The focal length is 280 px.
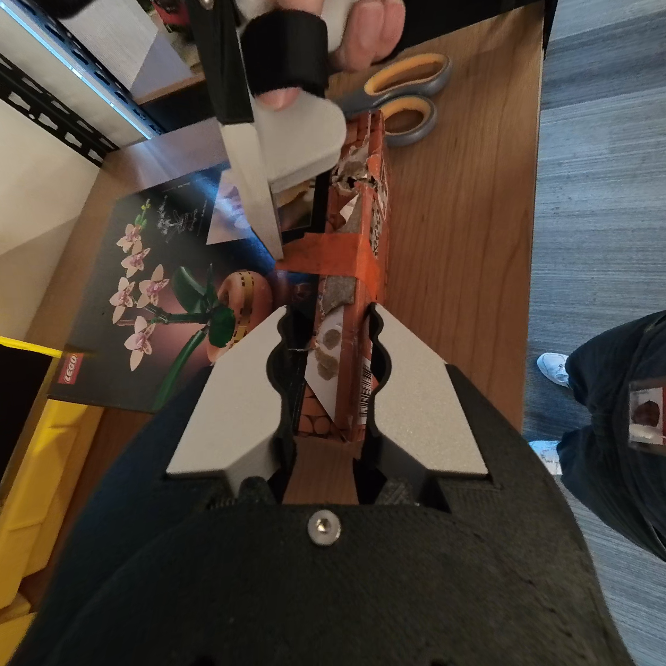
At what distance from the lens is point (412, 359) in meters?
0.096

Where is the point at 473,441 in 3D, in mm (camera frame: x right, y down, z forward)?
(35, 27, 69)

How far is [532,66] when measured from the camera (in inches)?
7.85

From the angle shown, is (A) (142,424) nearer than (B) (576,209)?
Yes

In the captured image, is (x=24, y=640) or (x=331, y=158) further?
(x=331, y=158)

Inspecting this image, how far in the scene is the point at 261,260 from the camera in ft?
0.571

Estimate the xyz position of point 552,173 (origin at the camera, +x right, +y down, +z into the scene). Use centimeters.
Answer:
(103.3, -74.7, 131.3)

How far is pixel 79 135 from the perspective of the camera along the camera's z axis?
43.6cm

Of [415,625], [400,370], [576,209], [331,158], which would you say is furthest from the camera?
[576,209]

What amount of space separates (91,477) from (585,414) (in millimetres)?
1409

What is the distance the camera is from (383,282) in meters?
0.189

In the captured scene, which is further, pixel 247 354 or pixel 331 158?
pixel 331 158

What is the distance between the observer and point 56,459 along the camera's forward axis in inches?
9.52

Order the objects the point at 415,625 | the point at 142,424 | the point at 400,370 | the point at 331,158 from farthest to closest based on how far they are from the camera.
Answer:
the point at 142,424 > the point at 331,158 > the point at 400,370 > the point at 415,625

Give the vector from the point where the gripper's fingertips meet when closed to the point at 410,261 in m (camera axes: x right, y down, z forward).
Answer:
(0.056, -0.036, 0.044)

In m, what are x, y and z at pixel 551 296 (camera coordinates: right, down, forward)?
(0.926, -0.154, 1.184)

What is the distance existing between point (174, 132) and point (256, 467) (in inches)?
19.69

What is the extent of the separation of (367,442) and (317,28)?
16.0 cm

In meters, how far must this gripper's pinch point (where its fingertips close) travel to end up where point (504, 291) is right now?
0.105

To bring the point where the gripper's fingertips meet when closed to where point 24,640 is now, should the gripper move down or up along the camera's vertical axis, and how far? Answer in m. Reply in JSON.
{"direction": "down", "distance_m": 0.061}

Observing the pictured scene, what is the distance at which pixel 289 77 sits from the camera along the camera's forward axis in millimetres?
118

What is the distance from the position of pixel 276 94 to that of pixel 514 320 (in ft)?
0.551

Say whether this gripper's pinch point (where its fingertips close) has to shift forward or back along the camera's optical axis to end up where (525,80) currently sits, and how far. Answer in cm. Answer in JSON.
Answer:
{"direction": "forward", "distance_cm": 4.6}

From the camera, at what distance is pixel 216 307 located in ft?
0.586

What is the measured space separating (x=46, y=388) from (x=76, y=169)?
0.352 metres

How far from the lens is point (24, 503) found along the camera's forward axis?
8.91 inches

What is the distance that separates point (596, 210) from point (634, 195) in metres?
0.134
